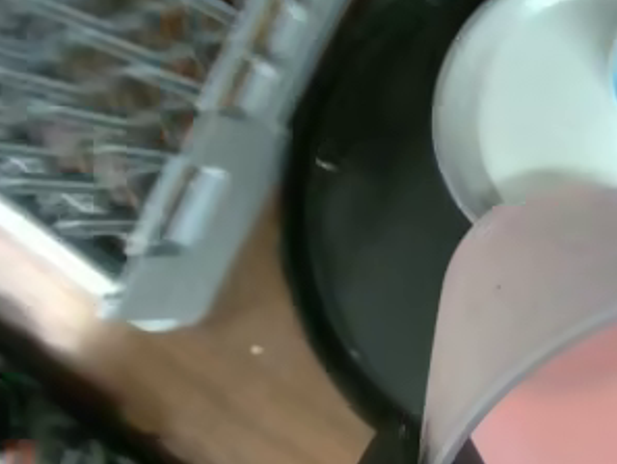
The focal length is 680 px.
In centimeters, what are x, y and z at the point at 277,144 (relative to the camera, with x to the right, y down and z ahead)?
(-1.9, -5.9, 46.3)

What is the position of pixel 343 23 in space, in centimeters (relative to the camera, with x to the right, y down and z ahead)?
(2.4, -13.8, 44.7)

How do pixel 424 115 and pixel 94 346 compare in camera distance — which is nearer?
pixel 424 115

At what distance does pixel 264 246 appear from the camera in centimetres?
49.4

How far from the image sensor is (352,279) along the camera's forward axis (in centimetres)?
46.5

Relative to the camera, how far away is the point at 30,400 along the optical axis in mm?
548

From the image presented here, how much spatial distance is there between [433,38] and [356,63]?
0.181 feet

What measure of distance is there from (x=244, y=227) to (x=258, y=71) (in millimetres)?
123

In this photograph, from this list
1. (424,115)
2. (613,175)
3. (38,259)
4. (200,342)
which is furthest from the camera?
(38,259)

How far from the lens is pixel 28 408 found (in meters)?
0.547

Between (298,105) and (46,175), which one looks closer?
(298,105)

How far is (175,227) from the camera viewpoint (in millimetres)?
436

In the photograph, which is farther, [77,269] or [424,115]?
[77,269]

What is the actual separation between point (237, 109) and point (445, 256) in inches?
6.33

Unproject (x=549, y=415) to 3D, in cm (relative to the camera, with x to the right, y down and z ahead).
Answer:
(5.2, 4.0, 14.1)

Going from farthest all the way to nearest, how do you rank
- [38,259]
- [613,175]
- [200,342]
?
[38,259], [200,342], [613,175]

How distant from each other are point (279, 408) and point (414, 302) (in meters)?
0.127

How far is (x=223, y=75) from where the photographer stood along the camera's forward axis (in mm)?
391

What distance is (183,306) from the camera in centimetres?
48.5

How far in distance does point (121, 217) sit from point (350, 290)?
18.3cm

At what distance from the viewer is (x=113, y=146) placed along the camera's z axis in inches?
20.91

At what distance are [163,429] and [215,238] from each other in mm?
162

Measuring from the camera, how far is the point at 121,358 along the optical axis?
0.545 metres
